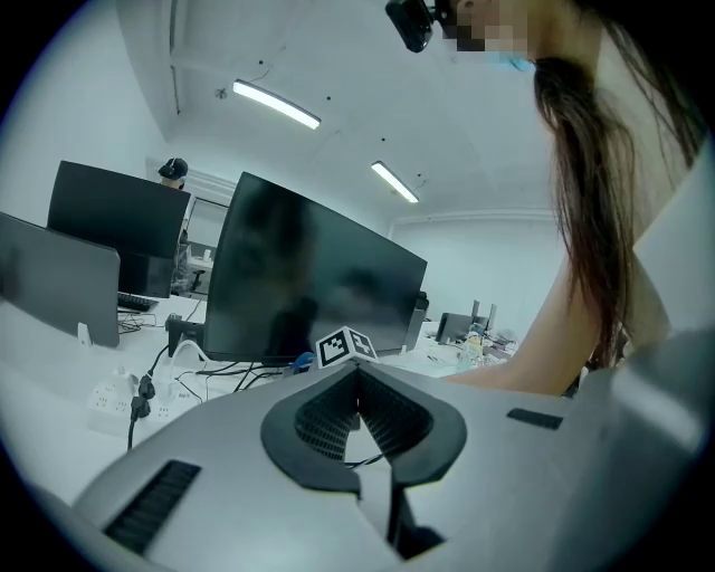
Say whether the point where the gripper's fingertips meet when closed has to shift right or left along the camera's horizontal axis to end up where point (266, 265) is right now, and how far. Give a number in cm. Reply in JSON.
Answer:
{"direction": "left", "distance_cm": 18.0}

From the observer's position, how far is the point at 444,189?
9.883 ft

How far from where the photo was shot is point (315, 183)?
10.161ft

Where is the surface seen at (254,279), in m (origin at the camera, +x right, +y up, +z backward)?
(-0.193, 0.004, -0.288)

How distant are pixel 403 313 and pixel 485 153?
9.904 feet

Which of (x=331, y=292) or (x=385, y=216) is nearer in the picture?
(x=331, y=292)

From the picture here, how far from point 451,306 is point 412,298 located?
2.977 meters

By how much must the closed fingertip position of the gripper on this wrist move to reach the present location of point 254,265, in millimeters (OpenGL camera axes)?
(-198, 84, -174)

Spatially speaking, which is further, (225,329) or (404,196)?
(404,196)

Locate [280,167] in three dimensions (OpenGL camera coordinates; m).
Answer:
(-1.428, 2.156, -2.649)

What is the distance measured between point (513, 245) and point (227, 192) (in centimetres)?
504.5

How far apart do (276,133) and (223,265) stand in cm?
345.9

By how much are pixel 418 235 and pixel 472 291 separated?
1.757 meters

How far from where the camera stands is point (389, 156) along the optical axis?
2.630 metres

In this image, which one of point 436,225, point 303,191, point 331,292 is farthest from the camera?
point 436,225

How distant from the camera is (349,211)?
3638 mm

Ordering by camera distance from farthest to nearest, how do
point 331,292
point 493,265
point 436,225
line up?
point 436,225 > point 493,265 > point 331,292

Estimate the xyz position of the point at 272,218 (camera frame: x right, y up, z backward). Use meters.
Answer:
(-0.159, 0.119, -0.286)

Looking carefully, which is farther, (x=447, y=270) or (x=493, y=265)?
(x=447, y=270)

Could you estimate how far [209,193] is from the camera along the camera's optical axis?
2.146 metres

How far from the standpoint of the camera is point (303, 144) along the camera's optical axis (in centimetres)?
249.5

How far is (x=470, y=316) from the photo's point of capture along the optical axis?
149.7 centimetres

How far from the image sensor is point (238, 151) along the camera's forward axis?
2145mm

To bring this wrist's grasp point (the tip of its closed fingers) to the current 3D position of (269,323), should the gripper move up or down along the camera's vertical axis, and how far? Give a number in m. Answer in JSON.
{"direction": "down", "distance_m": 0.032}

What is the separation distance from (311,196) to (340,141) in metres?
1.172

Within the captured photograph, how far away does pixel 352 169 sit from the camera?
10.116 ft

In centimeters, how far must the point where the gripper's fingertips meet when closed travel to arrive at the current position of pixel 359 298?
33.9
